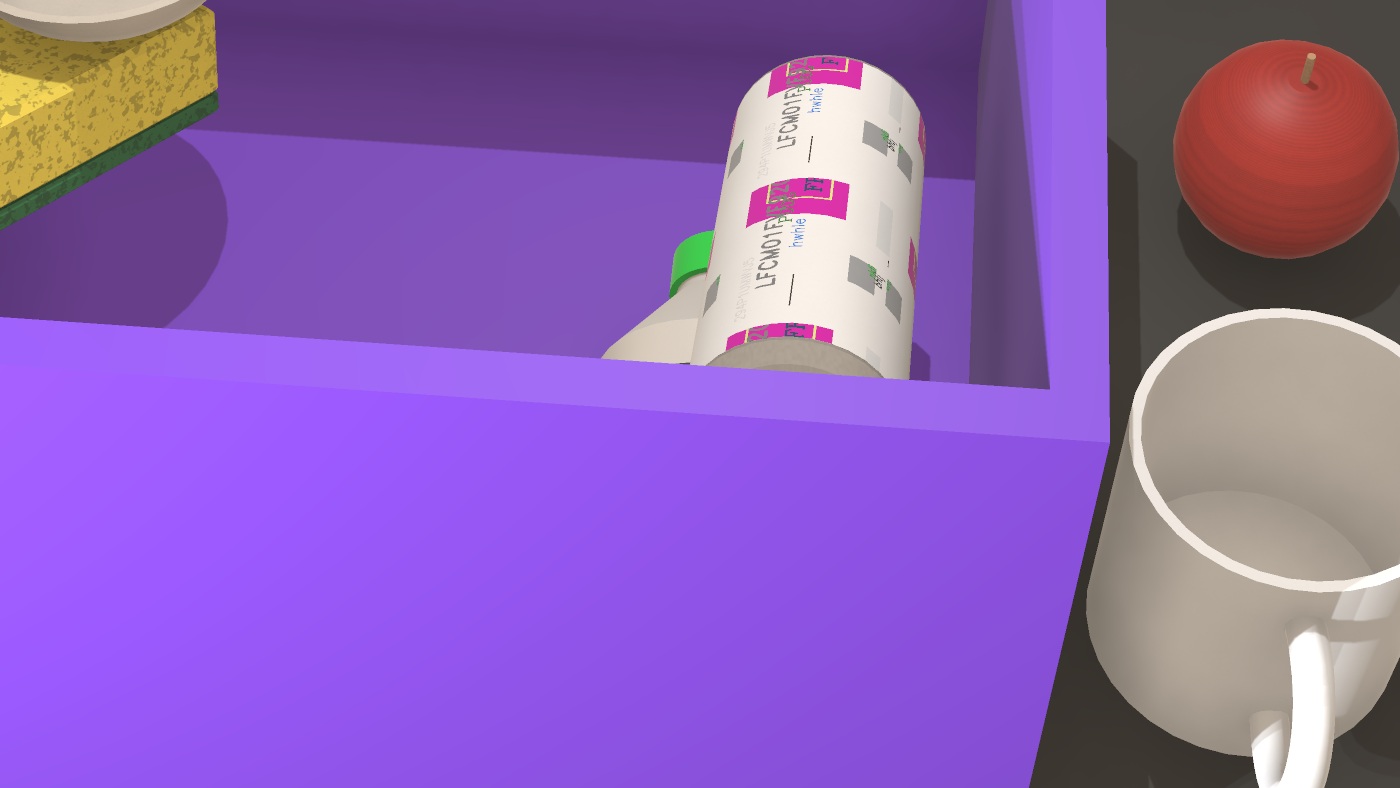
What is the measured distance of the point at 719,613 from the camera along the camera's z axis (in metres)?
0.519

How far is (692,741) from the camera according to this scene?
566 millimetres

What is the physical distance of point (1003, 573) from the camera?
1.628 feet

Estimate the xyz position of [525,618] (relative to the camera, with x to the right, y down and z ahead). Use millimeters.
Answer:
(-36, 47, 527)

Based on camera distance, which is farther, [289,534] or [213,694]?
[213,694]

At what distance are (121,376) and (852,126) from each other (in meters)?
0.245

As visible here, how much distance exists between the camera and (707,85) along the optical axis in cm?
79.7

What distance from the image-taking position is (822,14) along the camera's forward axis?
785 millimetres

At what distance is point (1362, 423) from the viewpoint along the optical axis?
66.3 cm

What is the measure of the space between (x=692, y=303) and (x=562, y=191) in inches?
4.37

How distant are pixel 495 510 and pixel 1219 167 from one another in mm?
312

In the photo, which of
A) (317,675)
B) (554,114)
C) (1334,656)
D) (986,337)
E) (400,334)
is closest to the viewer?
(317,675)

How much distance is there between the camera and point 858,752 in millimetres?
563

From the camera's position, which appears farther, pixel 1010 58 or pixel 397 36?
pixel 397 36

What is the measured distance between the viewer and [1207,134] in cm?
72.8

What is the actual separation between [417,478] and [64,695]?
0.447 ft

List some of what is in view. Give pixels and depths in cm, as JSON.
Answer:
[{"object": "mug", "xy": [1271, 496], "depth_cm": 70.7}]

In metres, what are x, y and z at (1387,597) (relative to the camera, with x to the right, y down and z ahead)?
(0.165, 0.049, 0.605)
